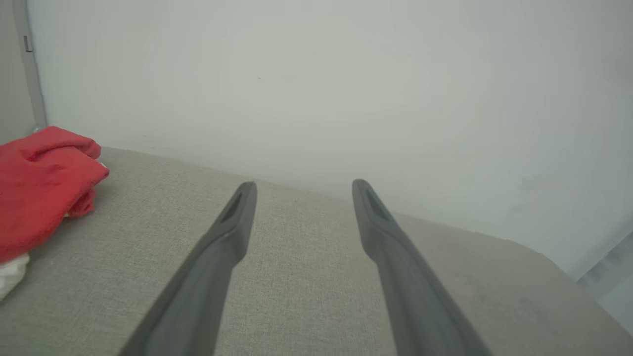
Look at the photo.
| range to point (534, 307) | 0.369 m |
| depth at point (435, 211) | 0.754 m |
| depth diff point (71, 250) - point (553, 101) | -0.366 m |
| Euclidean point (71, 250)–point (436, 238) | 0.552 m |
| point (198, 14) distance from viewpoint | 0.516 m |
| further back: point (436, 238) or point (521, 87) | point (521, 87) |
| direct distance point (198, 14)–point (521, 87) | 0.796 m |
